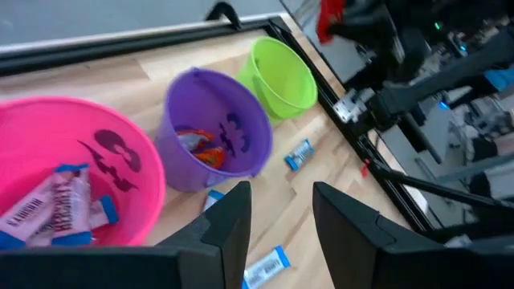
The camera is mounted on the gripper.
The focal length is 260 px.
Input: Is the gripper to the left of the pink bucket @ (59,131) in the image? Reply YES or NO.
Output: NO
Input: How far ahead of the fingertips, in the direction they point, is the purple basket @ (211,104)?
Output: 28.6 cm more.
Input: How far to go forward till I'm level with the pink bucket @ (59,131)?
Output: About 13.6 cm, forward only.
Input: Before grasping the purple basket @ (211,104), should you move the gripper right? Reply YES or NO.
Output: NO
